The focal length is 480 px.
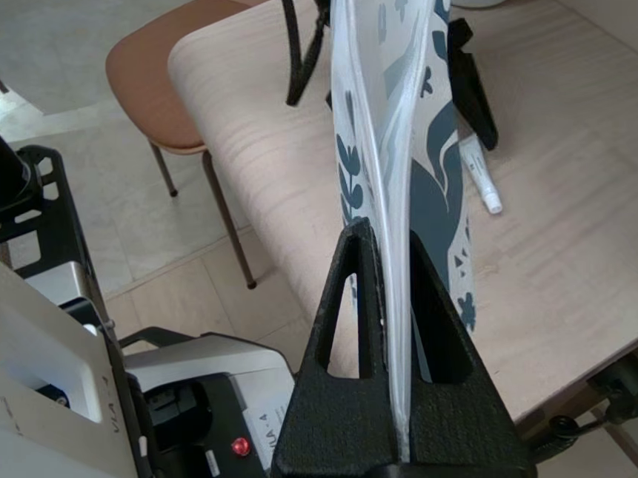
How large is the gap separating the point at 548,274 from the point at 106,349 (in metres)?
0.446

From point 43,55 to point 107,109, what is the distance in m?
0.532

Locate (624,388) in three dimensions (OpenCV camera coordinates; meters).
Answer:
(0.191, 0.094, 0.286)

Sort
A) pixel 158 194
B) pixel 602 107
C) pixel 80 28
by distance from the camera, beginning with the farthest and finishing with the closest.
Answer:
pixel 80 28 → pixel 158 194 → pixel 602 107

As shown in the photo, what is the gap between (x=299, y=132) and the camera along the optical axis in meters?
0.404

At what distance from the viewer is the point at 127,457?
1.468ft

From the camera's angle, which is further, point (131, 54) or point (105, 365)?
point (131, 54)

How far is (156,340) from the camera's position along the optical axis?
934 millimetres

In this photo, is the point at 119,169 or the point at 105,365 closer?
the point at 105,365

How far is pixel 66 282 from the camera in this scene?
547mm

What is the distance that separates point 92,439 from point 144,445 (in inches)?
3.33

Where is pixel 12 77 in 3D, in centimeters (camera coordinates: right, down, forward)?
(-119.3, -63.3, 192.1)

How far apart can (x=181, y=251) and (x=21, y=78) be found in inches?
46.10

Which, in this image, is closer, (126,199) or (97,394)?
(97,394)

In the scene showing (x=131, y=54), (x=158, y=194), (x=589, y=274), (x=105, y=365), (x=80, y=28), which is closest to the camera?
(x=589, y=274)

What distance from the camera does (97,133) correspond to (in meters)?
1.654

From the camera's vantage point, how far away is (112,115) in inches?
66.55

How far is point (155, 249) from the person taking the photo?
1.346 m

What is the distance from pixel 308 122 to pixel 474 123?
13.7 cm

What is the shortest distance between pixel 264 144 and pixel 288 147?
0.070ft

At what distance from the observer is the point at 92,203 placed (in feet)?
4.862

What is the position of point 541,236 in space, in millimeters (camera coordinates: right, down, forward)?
(148, -2, 309)

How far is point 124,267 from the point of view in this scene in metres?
1.329
